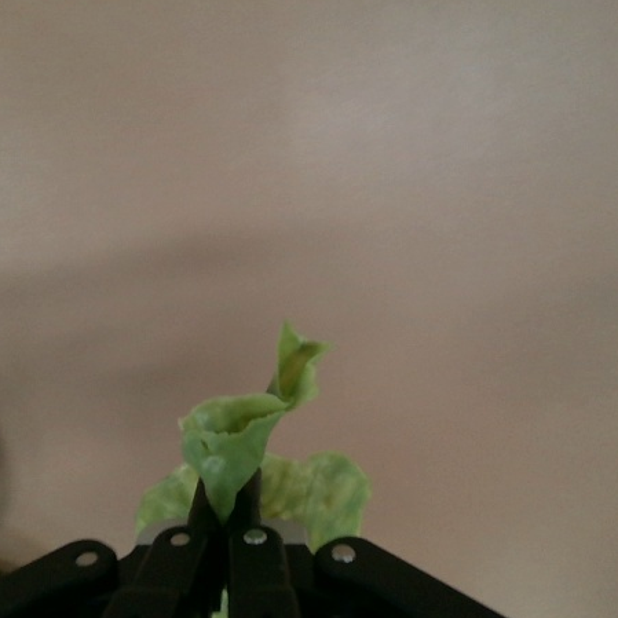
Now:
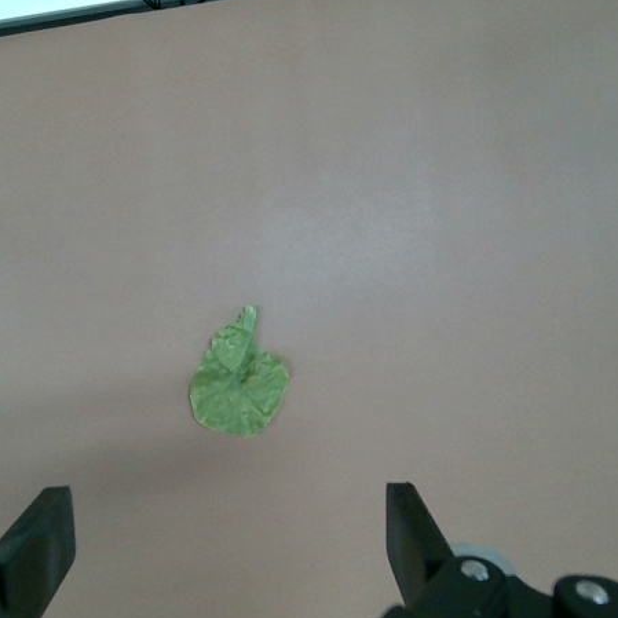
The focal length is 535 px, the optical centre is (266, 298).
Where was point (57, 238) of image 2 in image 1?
[144, 42]
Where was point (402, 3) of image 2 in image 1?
out of view
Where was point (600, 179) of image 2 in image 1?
out of view
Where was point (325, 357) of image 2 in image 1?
[561, 224]
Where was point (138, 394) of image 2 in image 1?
[277, 282]
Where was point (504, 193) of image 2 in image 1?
out of view
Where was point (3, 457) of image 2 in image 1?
[91, 370]
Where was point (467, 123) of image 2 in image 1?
out of view
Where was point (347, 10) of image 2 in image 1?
out of view
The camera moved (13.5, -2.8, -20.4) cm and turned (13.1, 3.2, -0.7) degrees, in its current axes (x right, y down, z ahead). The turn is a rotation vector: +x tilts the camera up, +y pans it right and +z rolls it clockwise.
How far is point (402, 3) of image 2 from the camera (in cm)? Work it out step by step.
Match in image 1: out of view, so can't triangulate
Estimated depth: about 62.6 cm
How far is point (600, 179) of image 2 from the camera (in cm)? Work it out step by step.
Match in image 1: out of view, so can't triangulate
Estimated depth: about 62.6 cm
